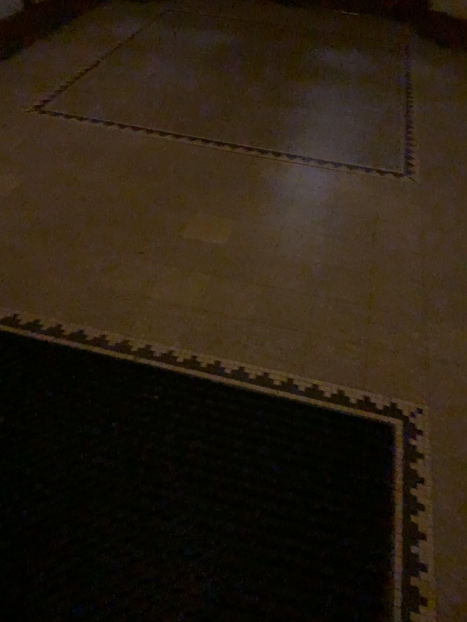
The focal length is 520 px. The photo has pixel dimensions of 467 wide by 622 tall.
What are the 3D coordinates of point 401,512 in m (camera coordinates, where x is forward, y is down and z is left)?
(1.35, 0.55, -0.44)

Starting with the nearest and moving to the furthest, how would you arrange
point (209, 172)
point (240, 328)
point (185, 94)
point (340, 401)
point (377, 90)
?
1. point (340, 401)
2. point (240, 328)
3. point (209, 172)
4. point (185, 94)
5. point (377, 90)

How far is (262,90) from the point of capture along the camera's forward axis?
3.41m

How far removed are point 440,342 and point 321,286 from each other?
0.47 m

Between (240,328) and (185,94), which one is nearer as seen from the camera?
(240,328)

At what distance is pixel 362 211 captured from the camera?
7.93 feet

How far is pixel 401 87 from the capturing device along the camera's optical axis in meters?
3.62

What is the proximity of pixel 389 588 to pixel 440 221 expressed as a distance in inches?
66.7

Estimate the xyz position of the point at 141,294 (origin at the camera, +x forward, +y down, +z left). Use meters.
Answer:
(1.90, -0.04, 0.34)

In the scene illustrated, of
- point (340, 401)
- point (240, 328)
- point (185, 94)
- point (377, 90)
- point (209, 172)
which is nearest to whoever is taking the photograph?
point (340, 401)

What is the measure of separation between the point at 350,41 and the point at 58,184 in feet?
10.1

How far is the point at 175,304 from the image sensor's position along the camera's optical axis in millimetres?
1875

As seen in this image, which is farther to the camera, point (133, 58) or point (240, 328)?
point (133, 58)

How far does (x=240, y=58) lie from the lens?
3816 millimetres

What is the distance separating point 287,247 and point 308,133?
1.12m

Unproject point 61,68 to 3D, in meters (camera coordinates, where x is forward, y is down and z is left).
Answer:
(3.44, -1.57, 1.14)

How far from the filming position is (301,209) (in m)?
2.40

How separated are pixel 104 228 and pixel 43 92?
1.50 meters

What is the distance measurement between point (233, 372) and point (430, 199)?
150 cm

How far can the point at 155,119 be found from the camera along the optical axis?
298 centimetres

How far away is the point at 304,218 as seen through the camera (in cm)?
234

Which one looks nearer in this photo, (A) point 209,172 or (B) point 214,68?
(A) point 209,172

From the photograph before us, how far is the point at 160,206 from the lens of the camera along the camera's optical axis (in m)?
2.32
